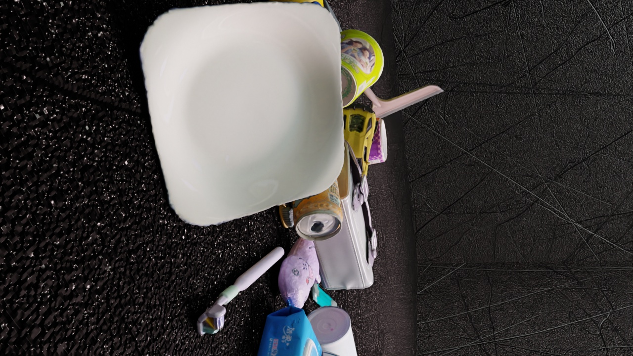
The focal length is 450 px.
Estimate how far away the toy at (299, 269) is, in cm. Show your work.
Edges: (314, 244), (281, 295)
Physical span across the view: about 7.5 cm
Apparent span = sqrt((314 - 281)^2 + (295 - 244)^2) = 61 px
Depth = focal length * physical span / apparent span = 450 * 7.5 / 61 = 55.3 cm
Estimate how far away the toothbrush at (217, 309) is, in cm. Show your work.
Edges: (279, 246), (200, 334)
Physical span across the view: about 11.6 cm
Apparent span = sqrt((279 - 200)^2 + (334 - 246)^2) = 118 px
Depth = focal length * physical span / apparent span = 450 * 11.6 / 118 = 44.2 cm
